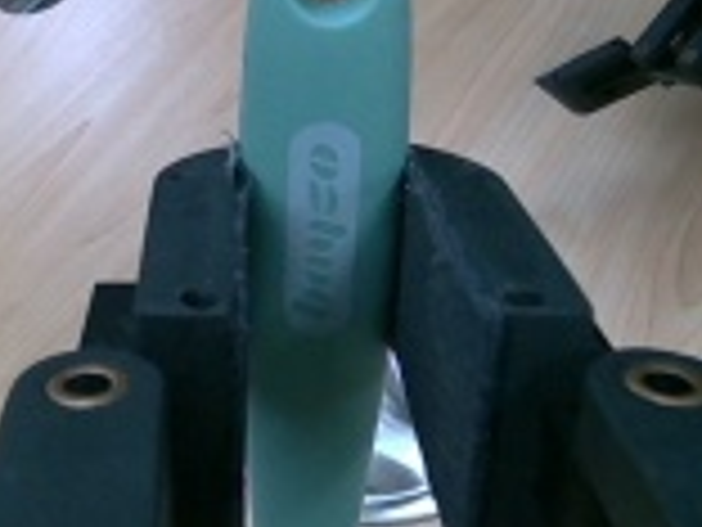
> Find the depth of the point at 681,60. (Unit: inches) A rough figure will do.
14 in or so.
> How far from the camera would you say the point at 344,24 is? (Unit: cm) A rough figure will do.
Approximately 9 cm.
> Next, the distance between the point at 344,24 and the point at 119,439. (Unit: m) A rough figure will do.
It comes to 0.05 m.
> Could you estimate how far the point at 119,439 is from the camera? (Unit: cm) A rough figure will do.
The camera is 7 cm from the point at 119,439.
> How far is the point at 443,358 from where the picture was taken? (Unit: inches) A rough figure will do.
It's roughly 4 in from the lens.
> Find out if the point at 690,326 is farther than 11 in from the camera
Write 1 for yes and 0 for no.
1
